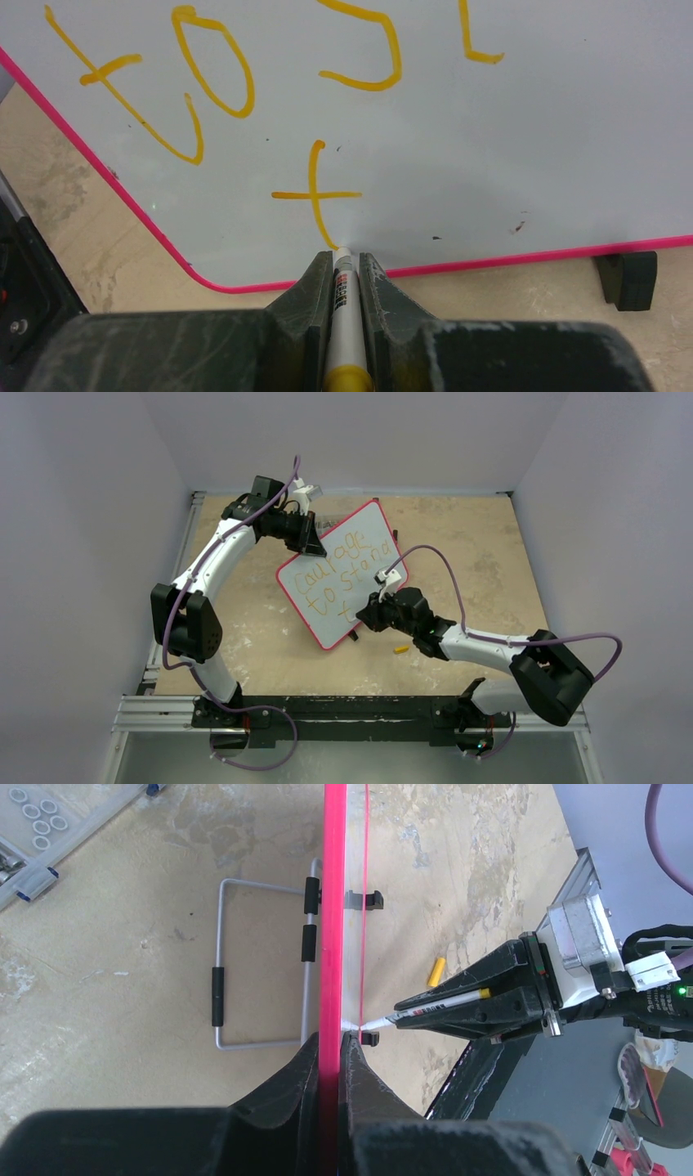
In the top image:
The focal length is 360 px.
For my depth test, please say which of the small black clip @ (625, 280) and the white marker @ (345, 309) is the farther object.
small black clip

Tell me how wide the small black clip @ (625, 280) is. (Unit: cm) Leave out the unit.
2.4

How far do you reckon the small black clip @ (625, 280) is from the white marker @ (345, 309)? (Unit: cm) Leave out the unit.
13.6

